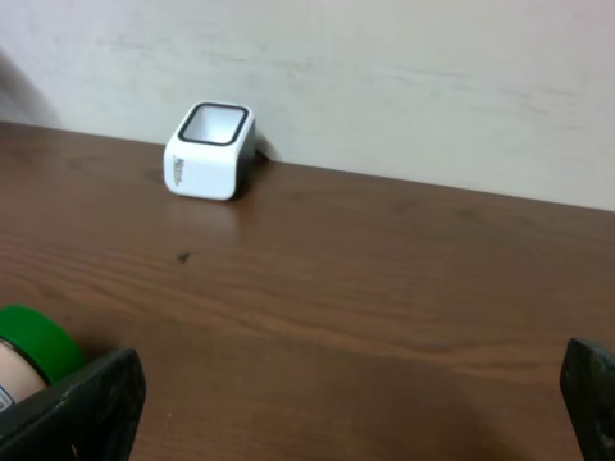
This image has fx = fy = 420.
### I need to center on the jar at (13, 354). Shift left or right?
Going by the photo, left.

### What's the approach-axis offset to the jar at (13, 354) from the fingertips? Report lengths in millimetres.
Around 95 millimetres to go.

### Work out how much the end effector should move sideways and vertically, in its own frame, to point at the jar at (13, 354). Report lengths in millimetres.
Move the gripper 173 millimetres left and 77 millimetres down.

